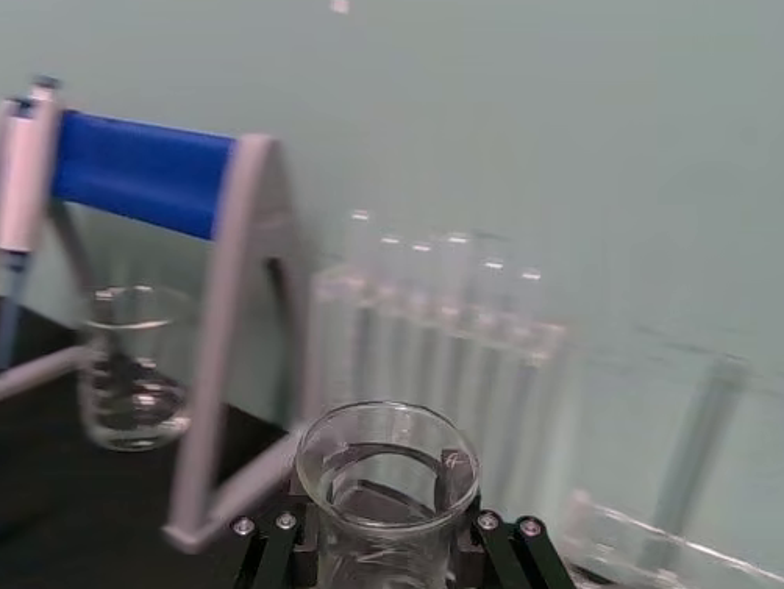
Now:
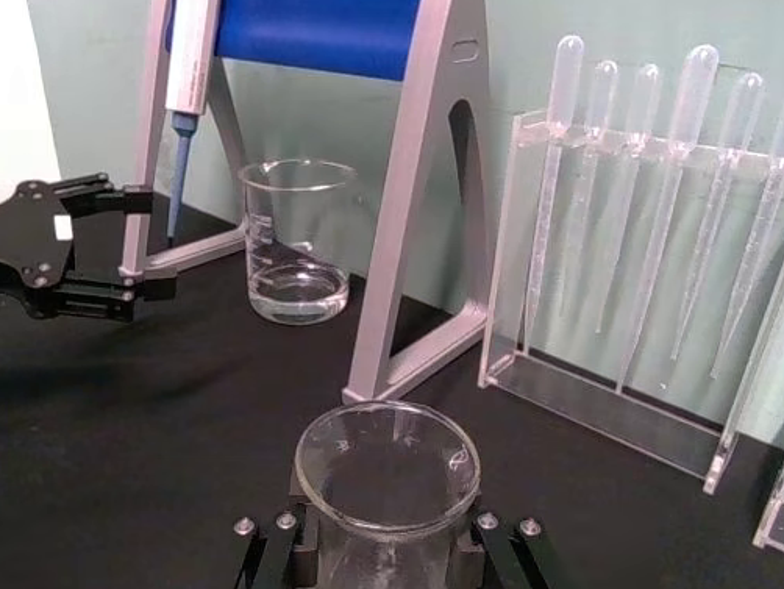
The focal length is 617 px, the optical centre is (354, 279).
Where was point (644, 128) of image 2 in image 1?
[423, 292]
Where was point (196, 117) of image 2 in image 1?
[25, 254]
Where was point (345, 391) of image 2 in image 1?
[166, 529]
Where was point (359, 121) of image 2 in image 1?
[199, 248]
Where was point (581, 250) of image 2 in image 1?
[391, 382]
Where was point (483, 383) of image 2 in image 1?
hidden
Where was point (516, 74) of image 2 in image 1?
[330, 223]
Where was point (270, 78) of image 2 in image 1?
hidden
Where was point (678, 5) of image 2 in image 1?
[452, 183]
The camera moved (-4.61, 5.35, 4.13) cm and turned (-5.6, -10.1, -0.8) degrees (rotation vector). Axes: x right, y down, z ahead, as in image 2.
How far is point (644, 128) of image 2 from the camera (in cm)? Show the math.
In image 1: (423, 292)
Lens distortion: small
With the camera's turn undone = (423, 292) rotated by (5.6, 10.1, 0.8) degrees = (537, 233)
Parallax in x = 537 - 644 = -107 px
Pixels from centre = 537 - 354 = 183 px
Depth = (focal length × move right - pixels from centre × move ahead) / parallax = (617 × (-4.61) - 183 × 4.13) / (-107) = (-2844.37 - 755.79) / (-107) = -3600.16 / (-107) = 33.6 cm
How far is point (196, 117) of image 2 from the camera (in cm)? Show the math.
In image 1: (25, 254)
Lens distortion: small
With the camera's turn undone = (25, 254) rotated by (5.6, 10.1, 0.8) degrees = (153, 193)
Parallax in y = 193 - 117 = 76 px
Pixels from centre = 193 - 279 = -86 px
Depth = (focal length × move down - pixels from centre × move ahead) / parallax = (617 × 5.35 - (-86) × 4.13) / 76 = (3300.95 - (-355.18)) / 76 = 3656.13 / 76 = 48.1 cm
